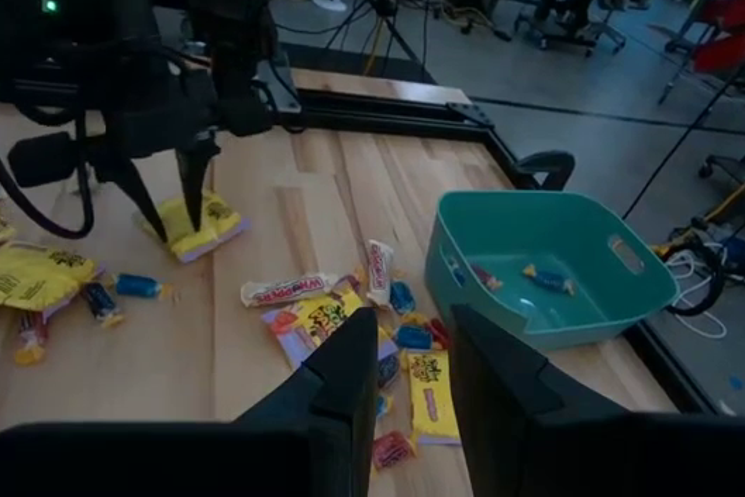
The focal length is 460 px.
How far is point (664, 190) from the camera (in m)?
2.650
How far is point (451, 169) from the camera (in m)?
0.608
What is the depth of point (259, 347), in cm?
34.9
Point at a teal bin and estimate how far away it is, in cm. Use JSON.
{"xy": [504, 230], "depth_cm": 47.5}
